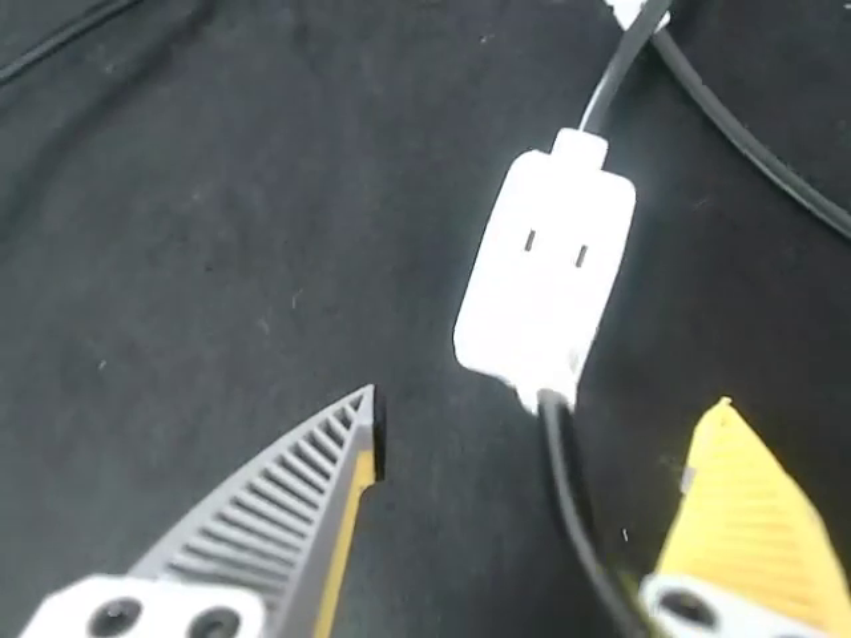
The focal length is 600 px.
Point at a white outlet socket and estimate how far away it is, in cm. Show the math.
Position in the image: (545, 279)
Opposite edges: (481, 247), (611, 289)
Span in pixels = sqrt((611 - 481)^2 + (289 - 247)^2) = 137 px
Actual span: about 2.9 cm
Depth = focal length * actual span / span in pixels = 600 * 2.9 / 137 = 12.7 cm
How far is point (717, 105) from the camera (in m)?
0.145
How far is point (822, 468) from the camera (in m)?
0.155
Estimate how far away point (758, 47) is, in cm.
14.4
